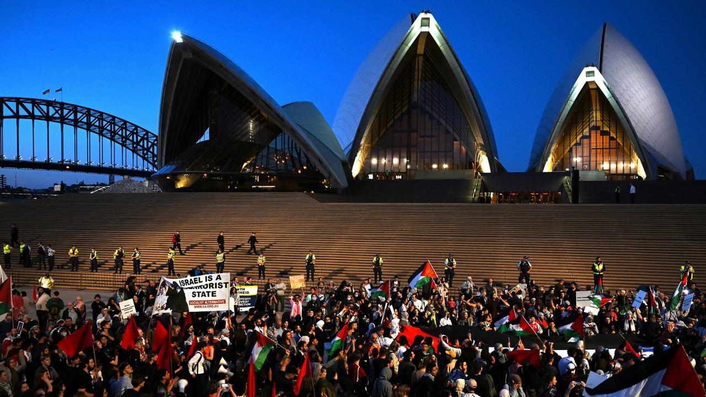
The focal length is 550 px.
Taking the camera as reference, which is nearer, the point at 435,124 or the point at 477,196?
the point at 477,196

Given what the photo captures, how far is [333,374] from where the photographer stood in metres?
6.47

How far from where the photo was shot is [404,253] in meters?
19.1

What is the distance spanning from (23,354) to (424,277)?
25.0 ft

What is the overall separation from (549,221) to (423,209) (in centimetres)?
501

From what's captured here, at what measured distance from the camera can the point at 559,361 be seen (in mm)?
6617

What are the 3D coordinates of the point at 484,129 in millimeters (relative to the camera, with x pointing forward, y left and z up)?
(38312, -9192, 4837)

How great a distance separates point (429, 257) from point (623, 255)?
20.3ft

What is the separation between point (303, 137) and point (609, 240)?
19445mm

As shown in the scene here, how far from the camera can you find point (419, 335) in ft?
25.6

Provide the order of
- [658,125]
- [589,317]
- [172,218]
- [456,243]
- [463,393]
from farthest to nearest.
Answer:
[658,125] > [172,218] > [456,243] > [589,317] > [463,393]

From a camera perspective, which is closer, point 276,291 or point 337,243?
point 276,291

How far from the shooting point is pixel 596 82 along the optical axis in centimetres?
3494

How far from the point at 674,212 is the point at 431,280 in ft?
43.8

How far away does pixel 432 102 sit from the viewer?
40875 millimetres

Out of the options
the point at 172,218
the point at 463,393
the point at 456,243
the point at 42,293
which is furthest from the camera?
the point at 172,218

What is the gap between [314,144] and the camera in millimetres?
34094

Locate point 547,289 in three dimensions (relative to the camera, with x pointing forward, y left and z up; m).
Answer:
(14.75, -5.25, -2.46)

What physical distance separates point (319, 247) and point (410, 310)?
32.9ft

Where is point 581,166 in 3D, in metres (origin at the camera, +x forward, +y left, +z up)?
(39.88, -16.59, 2.35)

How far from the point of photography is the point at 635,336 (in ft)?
31.6

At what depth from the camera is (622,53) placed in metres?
37.9
